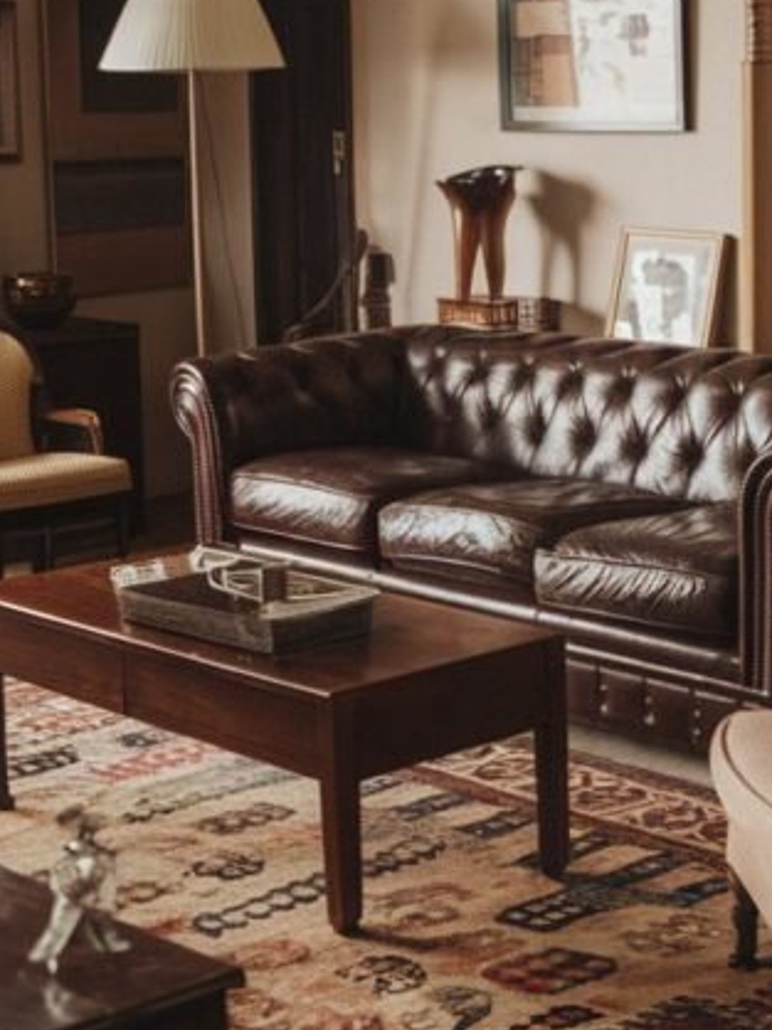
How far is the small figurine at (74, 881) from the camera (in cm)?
255.5
